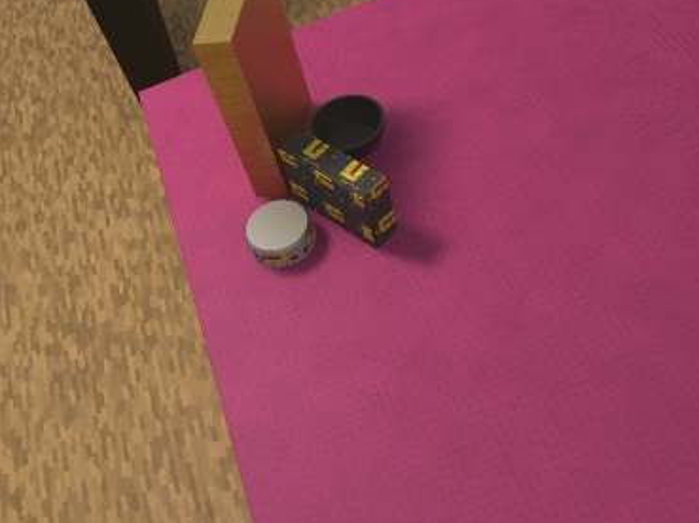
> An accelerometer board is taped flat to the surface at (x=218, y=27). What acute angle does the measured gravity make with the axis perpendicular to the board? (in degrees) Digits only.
0
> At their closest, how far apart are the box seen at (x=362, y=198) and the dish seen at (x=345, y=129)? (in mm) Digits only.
26
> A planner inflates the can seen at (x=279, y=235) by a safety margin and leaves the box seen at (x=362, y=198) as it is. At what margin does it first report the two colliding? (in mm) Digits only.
15
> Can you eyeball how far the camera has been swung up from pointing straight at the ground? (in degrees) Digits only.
37
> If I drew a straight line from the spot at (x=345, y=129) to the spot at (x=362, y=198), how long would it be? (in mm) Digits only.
228
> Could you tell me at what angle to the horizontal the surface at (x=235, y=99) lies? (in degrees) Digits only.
90
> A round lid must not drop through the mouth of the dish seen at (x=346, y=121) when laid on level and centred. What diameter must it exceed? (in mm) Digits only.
91
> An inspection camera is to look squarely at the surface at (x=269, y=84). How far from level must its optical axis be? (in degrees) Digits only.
0
